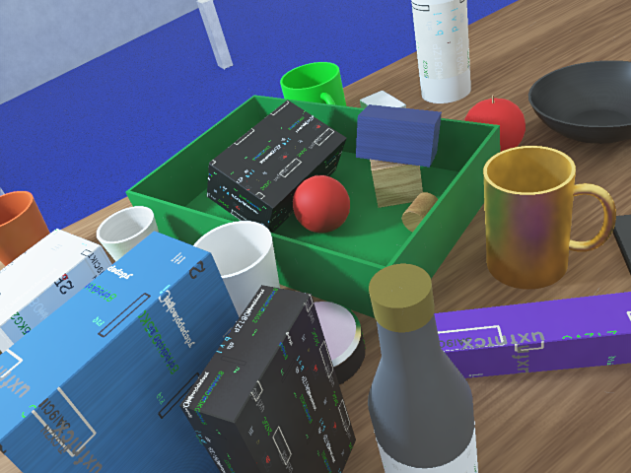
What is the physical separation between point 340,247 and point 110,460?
0.37m

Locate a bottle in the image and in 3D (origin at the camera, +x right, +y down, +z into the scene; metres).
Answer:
(417,381), at (0.053, 0.075, 0.296)

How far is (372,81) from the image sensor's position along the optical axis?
0.99 meters

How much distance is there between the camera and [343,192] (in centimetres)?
66.0

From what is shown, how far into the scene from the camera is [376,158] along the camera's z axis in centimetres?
66.8

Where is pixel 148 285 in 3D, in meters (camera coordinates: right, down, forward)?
(-0.105, 0.031, 0.362)

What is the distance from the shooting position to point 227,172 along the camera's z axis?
2.178ft

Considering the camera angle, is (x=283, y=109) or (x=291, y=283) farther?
(x=283, y=109)

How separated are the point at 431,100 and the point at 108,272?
25.23 inches

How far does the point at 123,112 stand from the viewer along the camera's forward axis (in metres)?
2.96

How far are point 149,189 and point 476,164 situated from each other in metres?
0.41

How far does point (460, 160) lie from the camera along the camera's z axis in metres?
0.72

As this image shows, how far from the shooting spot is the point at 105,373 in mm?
333

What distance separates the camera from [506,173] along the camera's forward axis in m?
0.56

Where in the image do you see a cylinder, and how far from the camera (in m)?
(418, 210), 0.636 m

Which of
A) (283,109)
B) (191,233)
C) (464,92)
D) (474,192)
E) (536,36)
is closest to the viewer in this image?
(474,192)

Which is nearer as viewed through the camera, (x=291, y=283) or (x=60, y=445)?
(x=60, y=445)

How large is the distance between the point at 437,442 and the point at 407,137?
0.40 metres

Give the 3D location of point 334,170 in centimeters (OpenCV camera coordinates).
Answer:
(2.6, -8.9, 78.2)
